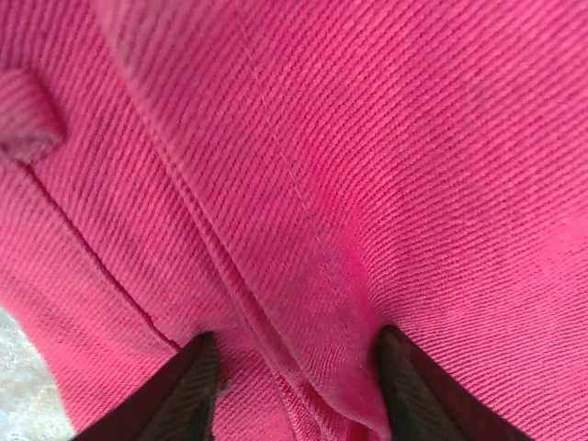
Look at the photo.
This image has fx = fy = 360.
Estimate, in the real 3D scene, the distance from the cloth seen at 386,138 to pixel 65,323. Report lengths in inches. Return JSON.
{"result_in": 4.0}
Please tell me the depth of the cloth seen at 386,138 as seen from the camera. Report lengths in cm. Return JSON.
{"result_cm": 8.3}
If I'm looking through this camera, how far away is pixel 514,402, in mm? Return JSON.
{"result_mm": 106}
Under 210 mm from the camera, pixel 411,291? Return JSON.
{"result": true}
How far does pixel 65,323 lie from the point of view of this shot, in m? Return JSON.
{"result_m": 0.102}
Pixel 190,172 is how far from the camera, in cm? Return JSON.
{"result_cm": 8.1}
